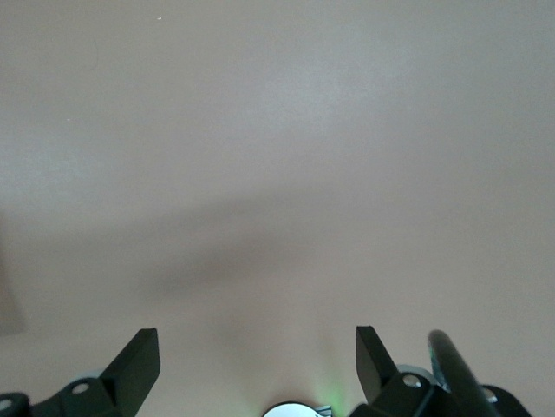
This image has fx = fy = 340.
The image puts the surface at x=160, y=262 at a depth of 652 millimetres.
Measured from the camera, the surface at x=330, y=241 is 645 millimetres away.
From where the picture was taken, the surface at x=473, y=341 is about 689 millimetres away.
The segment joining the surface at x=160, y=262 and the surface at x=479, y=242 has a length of 622 millimetres.
